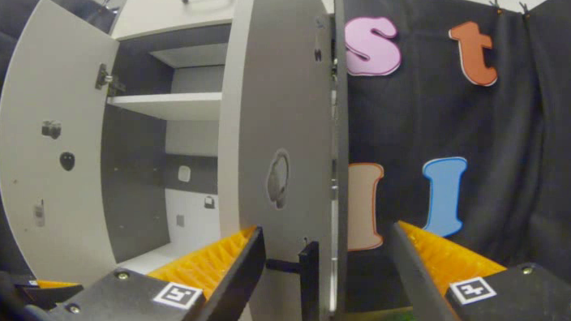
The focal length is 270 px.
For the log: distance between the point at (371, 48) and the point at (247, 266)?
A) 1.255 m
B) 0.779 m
B) 0.779 m
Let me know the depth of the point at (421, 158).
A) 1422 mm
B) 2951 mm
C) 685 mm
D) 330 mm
C) 685 mm
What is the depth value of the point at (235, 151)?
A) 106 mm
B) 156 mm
B) 156 mm
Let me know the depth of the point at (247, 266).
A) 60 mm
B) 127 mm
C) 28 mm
B) 127 mm
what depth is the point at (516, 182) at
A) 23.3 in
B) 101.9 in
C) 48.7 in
A) 23.3 in
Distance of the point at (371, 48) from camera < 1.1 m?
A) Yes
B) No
A) Yes
